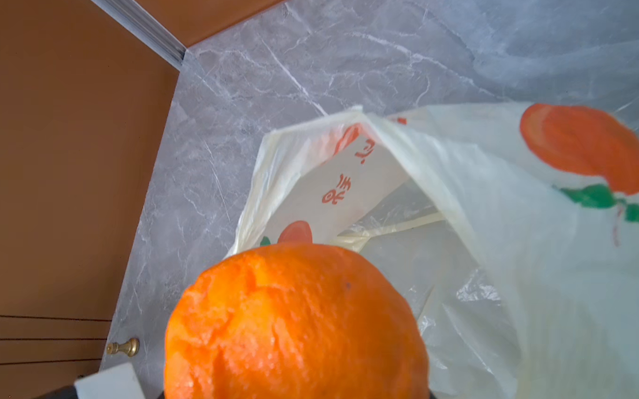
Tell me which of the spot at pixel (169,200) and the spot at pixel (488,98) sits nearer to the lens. The spot at pixel (488,98)
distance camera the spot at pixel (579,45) 33.7 cm
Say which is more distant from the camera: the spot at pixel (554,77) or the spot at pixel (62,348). The spot at pixel (62,348)
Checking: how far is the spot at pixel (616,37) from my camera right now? 32.4 cm
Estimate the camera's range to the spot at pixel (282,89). 54.0 cm
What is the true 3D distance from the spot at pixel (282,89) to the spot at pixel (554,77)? 36.7 cm
